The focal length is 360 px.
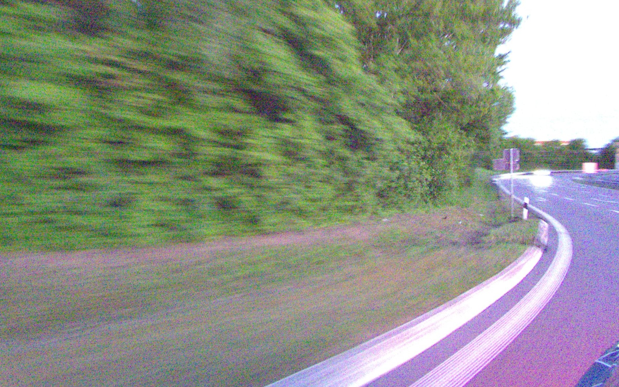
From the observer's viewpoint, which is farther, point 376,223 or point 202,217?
point 376,223

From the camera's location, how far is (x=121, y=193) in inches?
236

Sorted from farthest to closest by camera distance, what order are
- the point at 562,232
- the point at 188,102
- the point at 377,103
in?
the point at 562,232 → the point at 377,103 → the point at 188,102

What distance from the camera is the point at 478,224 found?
14.1 meters

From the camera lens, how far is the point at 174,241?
261 inches

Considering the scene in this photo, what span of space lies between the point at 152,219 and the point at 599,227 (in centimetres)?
1358

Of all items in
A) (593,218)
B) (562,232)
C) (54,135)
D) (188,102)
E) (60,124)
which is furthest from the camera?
(593,218)

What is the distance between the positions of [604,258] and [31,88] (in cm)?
1035

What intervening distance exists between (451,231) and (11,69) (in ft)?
35.5

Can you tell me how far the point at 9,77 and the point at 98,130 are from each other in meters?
1.42

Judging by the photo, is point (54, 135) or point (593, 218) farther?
point (593, 218)

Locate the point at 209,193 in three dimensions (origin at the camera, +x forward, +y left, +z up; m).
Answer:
(6.96, 1.90, 0.00)

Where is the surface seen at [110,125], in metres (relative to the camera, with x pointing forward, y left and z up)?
(5.89, 3.21, 1.05)

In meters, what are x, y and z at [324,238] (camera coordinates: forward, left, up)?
(8.37, -0.34, -0.99)

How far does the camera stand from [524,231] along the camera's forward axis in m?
10.4

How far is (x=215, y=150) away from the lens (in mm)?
6594

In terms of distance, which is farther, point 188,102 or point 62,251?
point 188,102

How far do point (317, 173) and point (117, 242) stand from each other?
4.37 m

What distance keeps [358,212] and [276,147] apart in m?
4.55

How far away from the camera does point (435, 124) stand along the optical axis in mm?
17105

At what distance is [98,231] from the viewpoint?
5.80 m

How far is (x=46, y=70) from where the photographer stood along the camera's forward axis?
17.1 feet

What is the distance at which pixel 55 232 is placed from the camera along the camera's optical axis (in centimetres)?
579
